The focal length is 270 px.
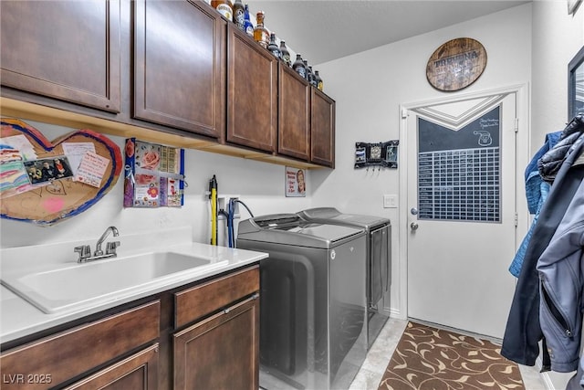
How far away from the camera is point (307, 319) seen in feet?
5.31

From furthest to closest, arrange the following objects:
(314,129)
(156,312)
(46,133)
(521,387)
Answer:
1. (314,129)
2. (521,387)
3. (46,133)
4. (156,312)

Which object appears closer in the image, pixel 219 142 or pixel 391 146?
pixel 219 142

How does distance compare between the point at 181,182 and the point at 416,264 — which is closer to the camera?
the point at 181,182

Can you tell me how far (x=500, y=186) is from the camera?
229 cm

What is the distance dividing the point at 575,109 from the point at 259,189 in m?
2.02

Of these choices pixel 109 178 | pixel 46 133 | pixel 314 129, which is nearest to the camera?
pixel 46 133

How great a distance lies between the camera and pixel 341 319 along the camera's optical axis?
169 cm

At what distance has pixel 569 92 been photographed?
137cm

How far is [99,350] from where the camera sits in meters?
0.81

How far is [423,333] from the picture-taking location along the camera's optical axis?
7.90 feet

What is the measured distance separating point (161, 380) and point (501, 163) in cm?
274

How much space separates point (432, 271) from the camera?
255 centimetres

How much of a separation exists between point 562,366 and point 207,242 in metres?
1.83

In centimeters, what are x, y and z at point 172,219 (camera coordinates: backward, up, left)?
(-169, -15, 74)

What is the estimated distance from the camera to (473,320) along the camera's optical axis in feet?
7.83

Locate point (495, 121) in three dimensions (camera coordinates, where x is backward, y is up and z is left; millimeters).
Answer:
(-2316, 630, -1731)

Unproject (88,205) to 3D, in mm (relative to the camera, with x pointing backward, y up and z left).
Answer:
(-1316, -53, 984)

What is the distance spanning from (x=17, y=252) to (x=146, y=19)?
1.10 metres

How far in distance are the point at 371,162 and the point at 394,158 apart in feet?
0.73

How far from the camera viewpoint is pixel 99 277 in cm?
123

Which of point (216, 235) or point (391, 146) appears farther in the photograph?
point (391, 146)

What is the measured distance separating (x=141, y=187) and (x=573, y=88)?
7.49 ft
